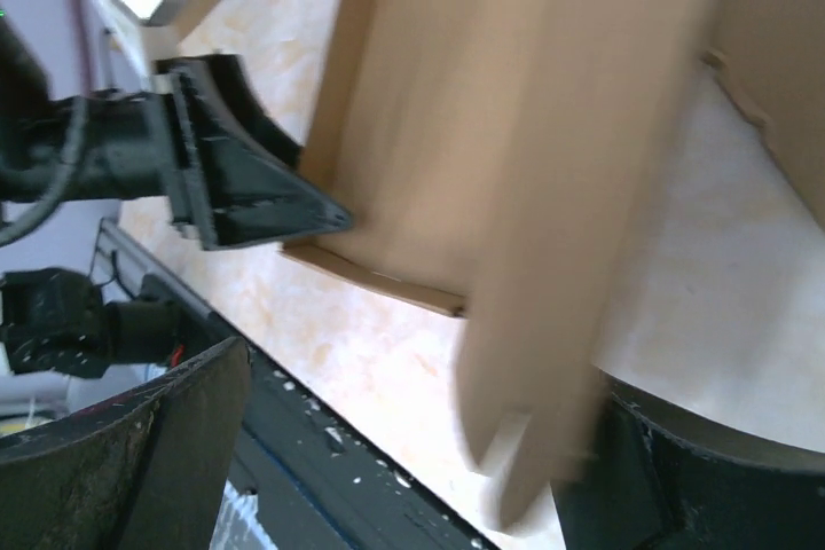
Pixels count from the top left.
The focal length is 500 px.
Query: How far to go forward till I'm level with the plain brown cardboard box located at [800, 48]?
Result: around 0.104 m
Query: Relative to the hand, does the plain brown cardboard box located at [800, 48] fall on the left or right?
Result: right
